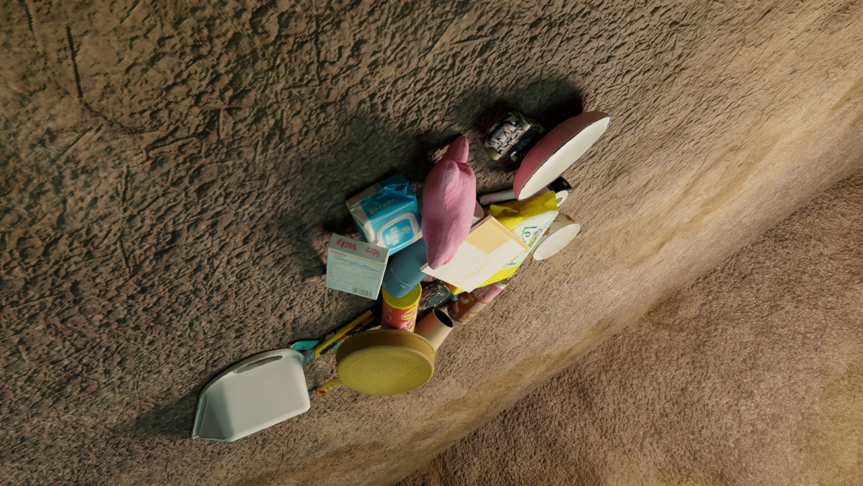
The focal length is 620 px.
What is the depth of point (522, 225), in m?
1.11
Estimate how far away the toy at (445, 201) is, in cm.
87.8
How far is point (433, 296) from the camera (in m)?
1.23
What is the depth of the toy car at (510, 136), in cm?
89.9
